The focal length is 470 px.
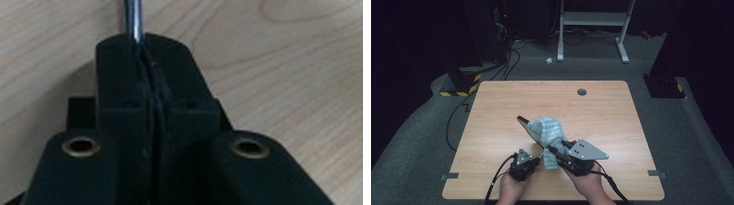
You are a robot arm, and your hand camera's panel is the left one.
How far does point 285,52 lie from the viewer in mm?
138

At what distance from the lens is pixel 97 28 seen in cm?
12.4

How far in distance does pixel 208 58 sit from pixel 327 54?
0.118 ft

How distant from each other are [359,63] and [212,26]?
4.3 centimetres

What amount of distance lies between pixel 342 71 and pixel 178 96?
0.076 meters

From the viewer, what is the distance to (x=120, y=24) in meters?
0.128

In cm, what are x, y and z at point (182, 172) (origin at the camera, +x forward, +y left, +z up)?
(7.9, 0.0, -1.1)

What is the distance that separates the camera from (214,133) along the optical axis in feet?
0.257

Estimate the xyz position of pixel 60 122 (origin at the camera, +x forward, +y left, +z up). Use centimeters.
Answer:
(11.0, 2.9, -0.5)

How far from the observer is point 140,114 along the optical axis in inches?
3.00

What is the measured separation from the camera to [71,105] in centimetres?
9.1

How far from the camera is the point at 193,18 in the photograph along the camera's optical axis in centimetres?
13.5

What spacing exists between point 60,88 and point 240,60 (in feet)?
0.165

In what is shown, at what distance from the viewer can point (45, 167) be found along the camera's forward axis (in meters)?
0.065

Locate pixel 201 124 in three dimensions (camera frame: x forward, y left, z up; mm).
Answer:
(77, -3, -3)

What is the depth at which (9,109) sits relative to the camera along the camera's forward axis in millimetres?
107
